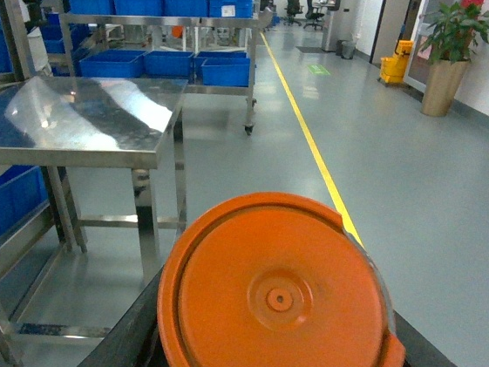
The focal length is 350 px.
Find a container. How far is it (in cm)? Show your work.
Location: (275, 302)
Opposite edges: (159, 292), (387, 292)
Size in the image = 387 − 159 = 228 px
True size ≈ 4.6 cm
Distance from the camera = focal length × true size ÷ size in the image = 350 × 4.6 ÷ 228 = 7.1 cm
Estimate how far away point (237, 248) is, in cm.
7.0
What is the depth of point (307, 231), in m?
0.07
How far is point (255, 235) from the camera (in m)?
0.07
